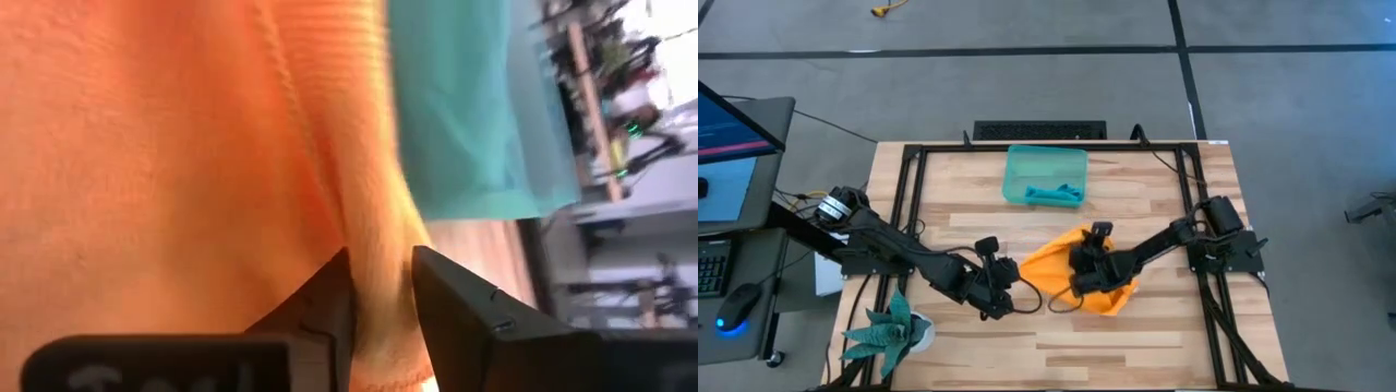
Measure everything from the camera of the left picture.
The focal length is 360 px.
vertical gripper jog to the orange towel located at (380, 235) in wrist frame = Up 13 millimeters
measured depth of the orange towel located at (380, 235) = 94 millimeters
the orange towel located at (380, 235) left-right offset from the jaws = Left 3 millimeters
